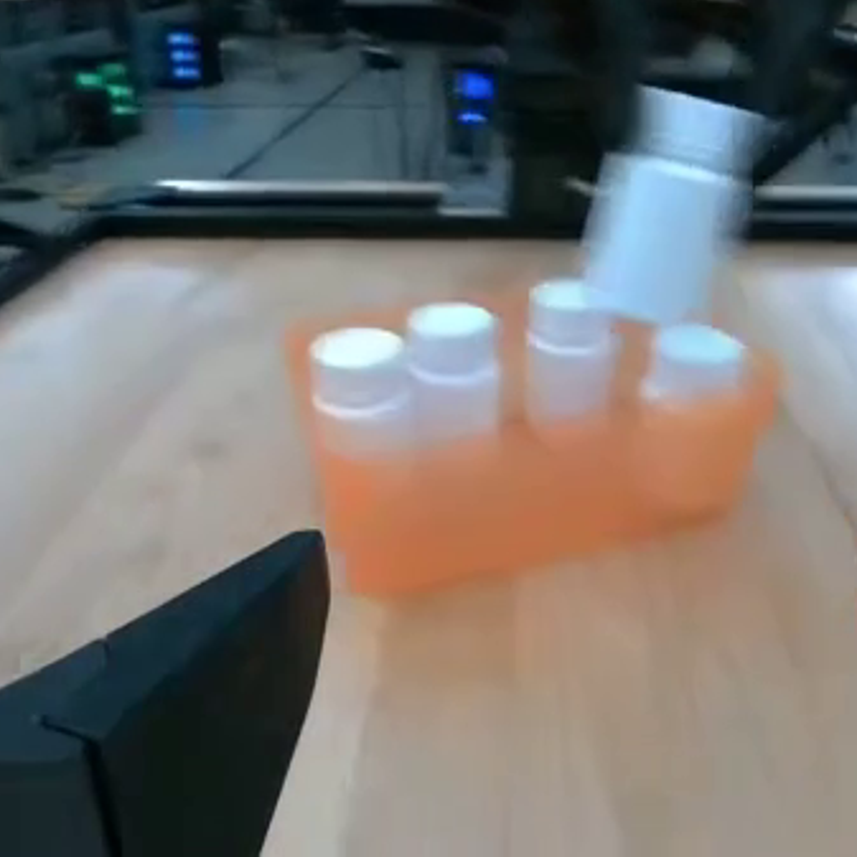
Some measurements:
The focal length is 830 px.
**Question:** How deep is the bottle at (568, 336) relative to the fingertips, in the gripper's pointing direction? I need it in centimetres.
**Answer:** Around 25.9 cm

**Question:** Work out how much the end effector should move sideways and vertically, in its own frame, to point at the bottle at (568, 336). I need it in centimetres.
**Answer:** Right by 1.2 cm and down by 4.0 cm

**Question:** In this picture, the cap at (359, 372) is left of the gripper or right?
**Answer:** Left

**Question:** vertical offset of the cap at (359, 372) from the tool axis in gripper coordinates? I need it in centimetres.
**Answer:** Down by 3.9 cm

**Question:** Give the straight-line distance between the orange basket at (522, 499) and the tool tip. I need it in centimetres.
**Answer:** Around 19.2 cm

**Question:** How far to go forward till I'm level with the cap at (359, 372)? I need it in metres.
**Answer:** Around 0.202 m

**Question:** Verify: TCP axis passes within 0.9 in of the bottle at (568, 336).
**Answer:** No

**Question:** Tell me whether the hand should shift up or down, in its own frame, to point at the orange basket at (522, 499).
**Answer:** Down

